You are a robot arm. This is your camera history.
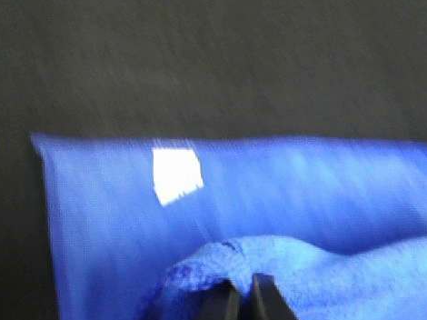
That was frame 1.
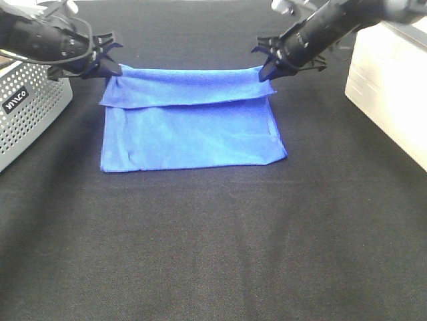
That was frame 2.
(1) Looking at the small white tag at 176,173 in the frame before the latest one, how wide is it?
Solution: 2.8 cm.
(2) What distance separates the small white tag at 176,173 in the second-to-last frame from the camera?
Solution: 25.1 cm.
